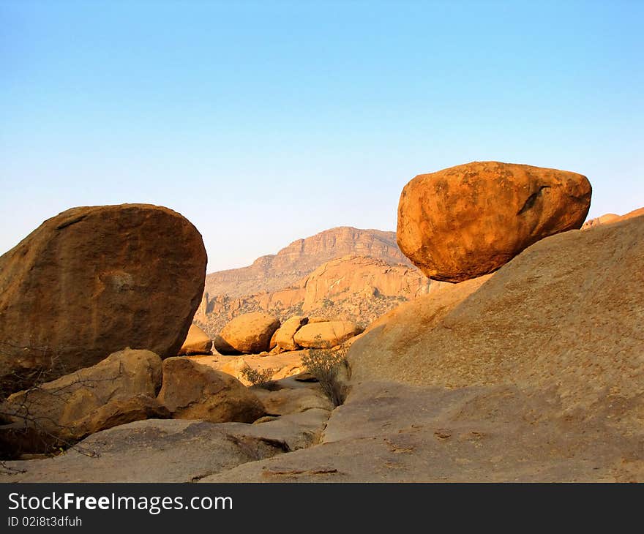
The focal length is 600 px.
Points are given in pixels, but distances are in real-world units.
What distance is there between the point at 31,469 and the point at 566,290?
6255 millimetres

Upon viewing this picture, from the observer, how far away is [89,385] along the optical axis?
7.68 meters

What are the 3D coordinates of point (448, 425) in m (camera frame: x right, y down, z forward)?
(1.19, 1.49, 5.60)

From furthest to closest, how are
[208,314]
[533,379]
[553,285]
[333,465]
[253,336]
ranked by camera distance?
[208,314], [253,336], [553,285], [533,379], [333,465]

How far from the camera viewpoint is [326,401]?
9.31 metres

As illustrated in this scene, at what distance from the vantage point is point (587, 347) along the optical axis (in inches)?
222

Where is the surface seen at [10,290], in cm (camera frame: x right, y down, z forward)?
(-471, 36, 899)

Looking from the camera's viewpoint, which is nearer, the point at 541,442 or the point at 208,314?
the point at 541,442

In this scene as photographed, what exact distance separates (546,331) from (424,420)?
6.47ft

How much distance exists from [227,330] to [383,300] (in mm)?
26924

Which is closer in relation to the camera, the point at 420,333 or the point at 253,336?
the point at 420,333

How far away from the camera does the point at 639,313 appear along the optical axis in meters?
5.50

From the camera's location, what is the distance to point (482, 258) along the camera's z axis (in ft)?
33.5

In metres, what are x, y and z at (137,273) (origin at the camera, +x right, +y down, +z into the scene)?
(-3.06, 0.10, 9.86)

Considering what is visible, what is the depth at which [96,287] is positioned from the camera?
9.48 m

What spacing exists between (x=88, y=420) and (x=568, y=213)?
8065 millimetres

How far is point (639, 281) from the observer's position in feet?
19.4

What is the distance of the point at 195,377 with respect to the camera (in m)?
7.77

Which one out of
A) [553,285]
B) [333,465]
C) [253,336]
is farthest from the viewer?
[253,336]

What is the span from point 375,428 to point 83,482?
283 centimetres

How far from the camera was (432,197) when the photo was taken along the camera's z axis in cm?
1020

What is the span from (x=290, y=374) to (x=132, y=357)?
752cm

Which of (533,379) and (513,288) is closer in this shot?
(533,379)
